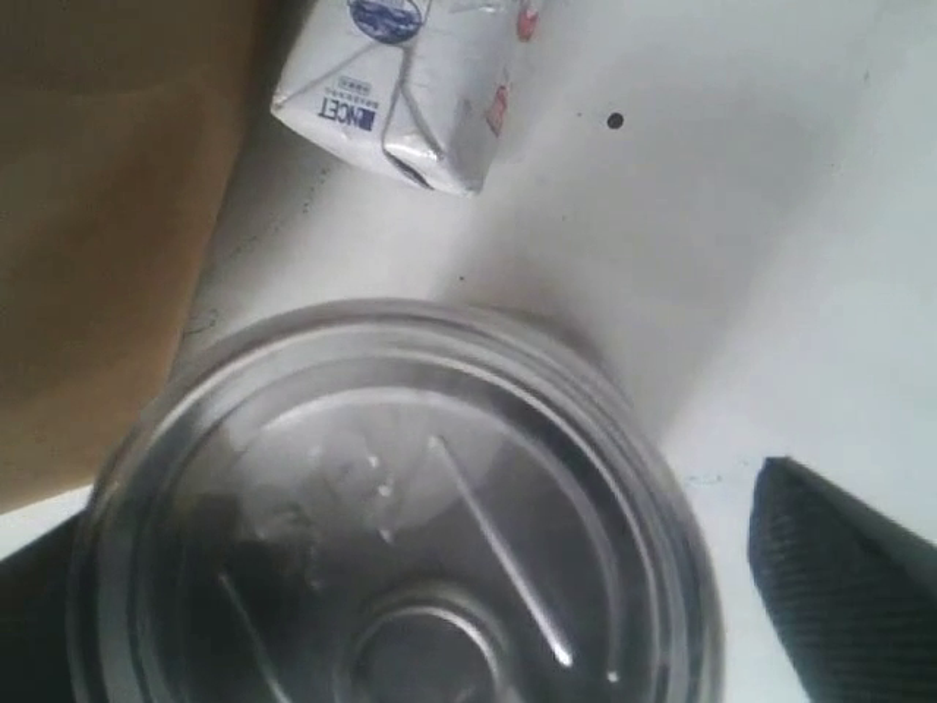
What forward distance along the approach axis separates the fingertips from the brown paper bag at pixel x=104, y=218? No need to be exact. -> 38 millimetres.
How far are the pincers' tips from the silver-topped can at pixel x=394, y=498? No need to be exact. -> 37 millimetres.
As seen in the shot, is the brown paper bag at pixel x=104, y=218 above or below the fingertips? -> Above.
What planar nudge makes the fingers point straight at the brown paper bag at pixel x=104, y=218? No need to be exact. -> Left: 72 millimetres; up: 40 millimetres.
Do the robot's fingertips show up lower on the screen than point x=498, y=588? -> No.
